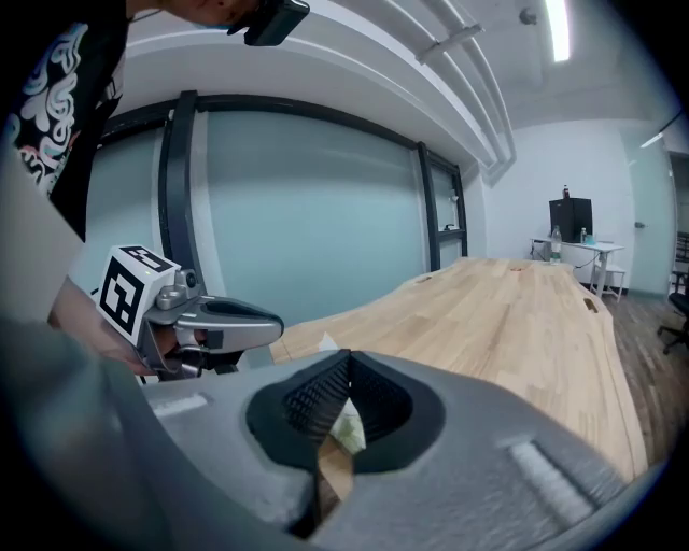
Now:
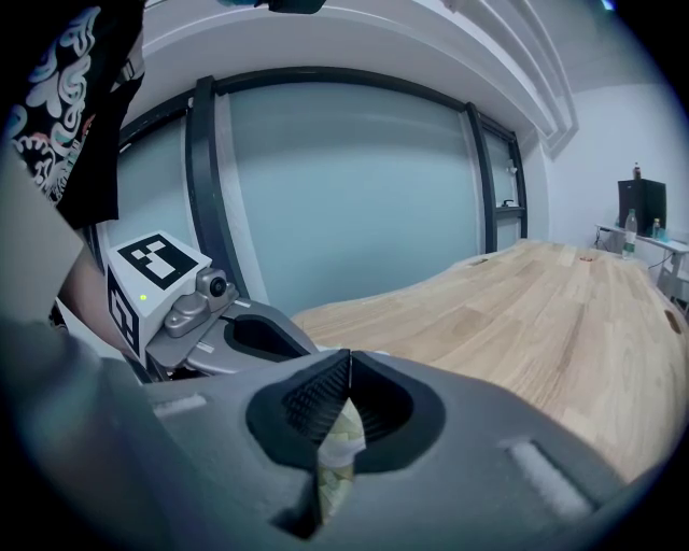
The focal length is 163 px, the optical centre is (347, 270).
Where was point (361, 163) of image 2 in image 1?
[324, 194]
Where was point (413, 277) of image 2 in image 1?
[370, 295]
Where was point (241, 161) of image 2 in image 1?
[213, 184]
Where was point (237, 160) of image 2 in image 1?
[209, 182]
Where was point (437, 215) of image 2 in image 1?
[388, 241]
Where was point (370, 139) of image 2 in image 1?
[333, 173]
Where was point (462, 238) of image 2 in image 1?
[410, 259]
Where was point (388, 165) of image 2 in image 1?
[347, 197]
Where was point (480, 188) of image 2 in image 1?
[425, 216]
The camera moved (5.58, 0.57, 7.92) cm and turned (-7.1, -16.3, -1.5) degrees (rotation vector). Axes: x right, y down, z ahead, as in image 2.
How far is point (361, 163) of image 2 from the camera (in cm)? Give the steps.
Same point in image 1: (324, 194)
Lens distortion: too large to triangulate
Estimated depth ≈ 72.9 cm
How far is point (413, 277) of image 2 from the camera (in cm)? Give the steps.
Same point in image 1: (370, 295)
Lens distortion: small
With the camera's turn undone = (370, 295) rotated by (7.1, 16.3, 1.5) degrees = (420, 277)
Disparity in x = 420 − 413 = 7 px, too small to triangulate
Estimated depth ≈ 96.8 cm
